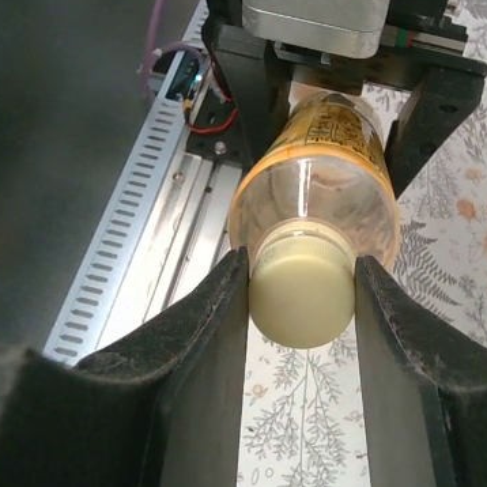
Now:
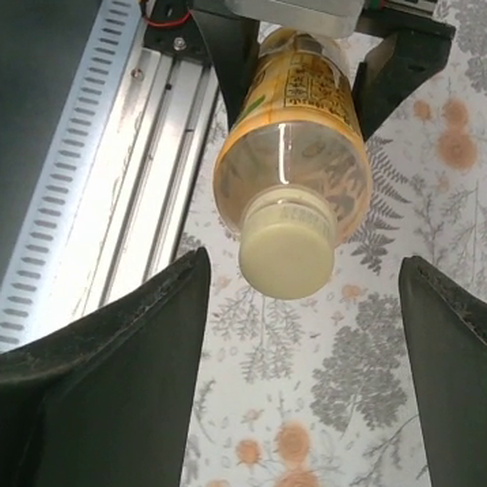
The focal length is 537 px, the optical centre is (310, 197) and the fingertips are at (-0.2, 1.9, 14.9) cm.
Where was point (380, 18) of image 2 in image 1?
[407, 56]
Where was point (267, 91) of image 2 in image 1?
[290, 135]
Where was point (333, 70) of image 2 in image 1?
[363, 121]
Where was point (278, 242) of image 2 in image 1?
[294, 274]
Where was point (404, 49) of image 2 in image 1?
[434, 87]
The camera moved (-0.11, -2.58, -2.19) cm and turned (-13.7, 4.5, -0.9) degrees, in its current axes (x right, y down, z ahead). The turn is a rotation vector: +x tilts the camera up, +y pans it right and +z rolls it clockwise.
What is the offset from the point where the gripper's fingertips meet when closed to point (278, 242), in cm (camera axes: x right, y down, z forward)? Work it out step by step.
In image 1: (294, 274)
Lens distortion: small
With the camera's turn undone = (294, 274) rotated by (13.7, -4.5, 0.9) degrees = (251, 144)
Disparity in y = 144 − 242 = -98 px
Pixels from centre = 144 − 197 = -53 px
Depth = (focal length × move down − pixels from centre × move ahead) ÷ disparity = (537 × (-2.58) − (-53) × (-2.19)) ÷ (-98) = (-1385.46 − 116.07) ÷ (-98) = -1501.53 ÷ (-98) = 15.3 cm
Right of the camera = (x − centre x) × depth ÷ focal length = (278 − 310) × 15.3 ÷ 537 = -0.9 cm
Down from the camera = (y − centre y) × depth ÷ focal length = (242 − 197) × 15.3 ÷ 537 = 1.3 cm
Offset = (right, down, depth) − fingertips = (-0.9, 1.3, 15.3) − (-0.2, 1.9, 14.9) = (-0.7, -0.6, 0.4) cm
Would the fingertips close on that exact spot? maybe
